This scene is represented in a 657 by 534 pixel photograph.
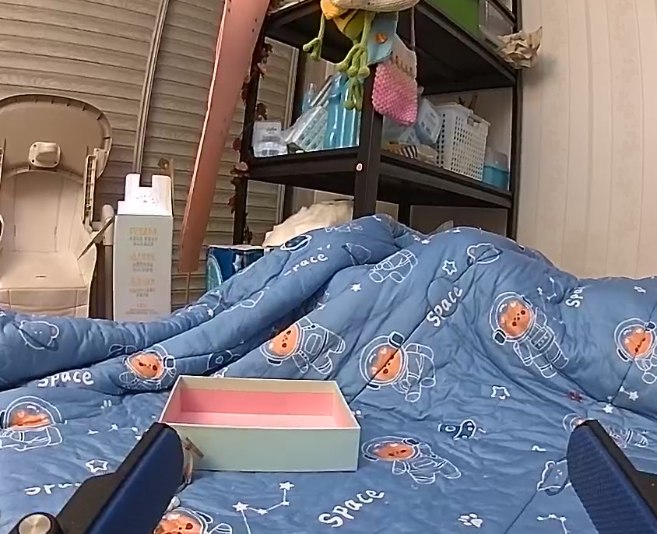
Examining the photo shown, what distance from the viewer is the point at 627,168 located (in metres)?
1.29

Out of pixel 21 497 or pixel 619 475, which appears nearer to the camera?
pixel 619 475

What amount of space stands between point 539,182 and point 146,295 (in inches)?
51.18

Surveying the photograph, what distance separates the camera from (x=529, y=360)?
0.62m

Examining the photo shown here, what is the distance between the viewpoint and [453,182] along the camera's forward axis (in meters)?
1.27

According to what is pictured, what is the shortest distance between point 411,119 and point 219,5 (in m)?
1.38

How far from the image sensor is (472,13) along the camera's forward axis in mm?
1314

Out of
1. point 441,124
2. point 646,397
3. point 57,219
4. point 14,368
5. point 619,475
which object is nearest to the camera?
point 619,475

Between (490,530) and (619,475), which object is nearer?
(619,475)

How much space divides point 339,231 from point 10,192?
1.19 m

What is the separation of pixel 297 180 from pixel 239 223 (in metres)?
0.21

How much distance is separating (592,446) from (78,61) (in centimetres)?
190.8

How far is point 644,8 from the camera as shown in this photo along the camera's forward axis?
46.79 inches

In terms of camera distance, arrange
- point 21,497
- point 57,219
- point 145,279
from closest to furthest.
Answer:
point 21,497 → point 145,279 → point 57,219

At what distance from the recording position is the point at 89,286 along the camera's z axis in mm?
1394

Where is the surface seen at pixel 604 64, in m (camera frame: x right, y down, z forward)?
(0.911, -0.697, 1.319)

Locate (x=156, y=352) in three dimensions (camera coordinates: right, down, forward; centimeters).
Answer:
(-24.1, 11.6, 63.0)

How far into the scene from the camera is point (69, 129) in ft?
4.68

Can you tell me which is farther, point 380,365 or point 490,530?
point 380,365

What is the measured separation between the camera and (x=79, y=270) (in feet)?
4.70

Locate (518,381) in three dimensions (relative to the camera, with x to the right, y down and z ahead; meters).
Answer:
(0.264, 0.161, 0.621)

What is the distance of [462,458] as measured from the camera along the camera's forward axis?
488 mm

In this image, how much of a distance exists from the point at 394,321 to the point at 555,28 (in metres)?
1.42
